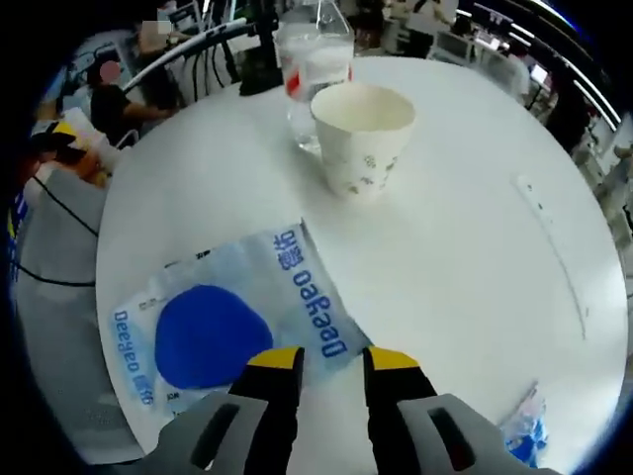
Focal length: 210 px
nearest to cam (point (x=474, y=180)|the cup located at (x=361, y=139))	the cup located at (x=361, y=139)
nearest to cam (point (x=265, y=319)|point (x=485, y=155))	point (x=265, y=319)
nearest to cam (point (x=207, y=352)|point (x=228, y=222))	point (x=207, y=352)
nearest to cam (point (x=162, y=199)|point (x=503, y=246))	point (x=503, y=246)
true distance the cup located at (x=361, y=139) to point (x=228, y=222)	0.13m
